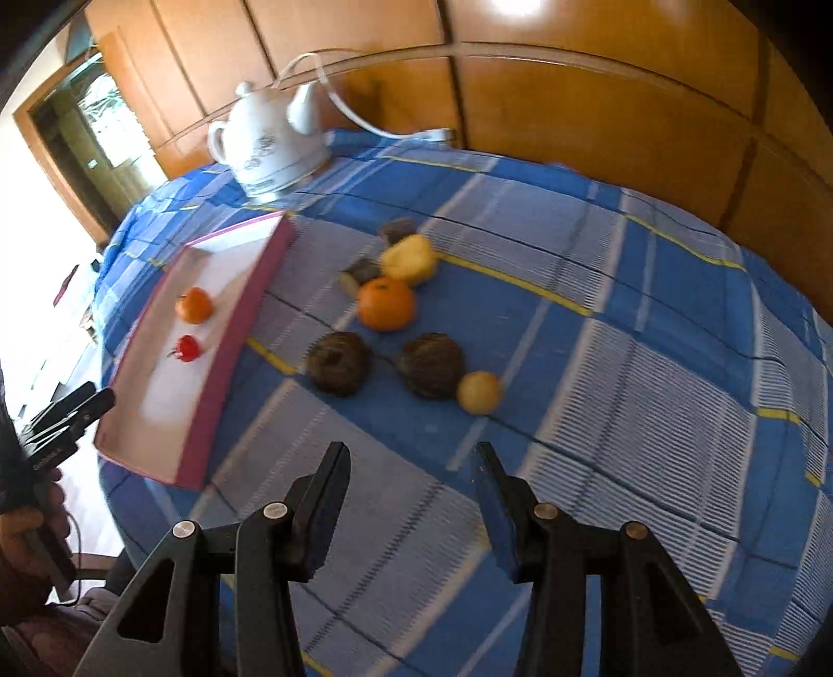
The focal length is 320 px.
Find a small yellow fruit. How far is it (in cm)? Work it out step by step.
Location: (479, 392)
Endpoints: (469, 413), (489, 372)
Size in pixels = √((489 − 469)² + (413 − 372)²) = 46 px
Physical size ≈ 2.7 cm
Depth = focal length × physical size / size in pixels = 320 × 2.7 / 46 = 18.8 cm
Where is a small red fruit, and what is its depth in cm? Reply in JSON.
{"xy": [189, 348], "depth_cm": 25.0}
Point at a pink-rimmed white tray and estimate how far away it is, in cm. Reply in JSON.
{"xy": [229, 344], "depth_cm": 23.9}
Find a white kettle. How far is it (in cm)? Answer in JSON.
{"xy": [271, 143], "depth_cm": 33.2}
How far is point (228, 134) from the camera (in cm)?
32.4
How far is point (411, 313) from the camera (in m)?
0.229
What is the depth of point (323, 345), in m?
0.215
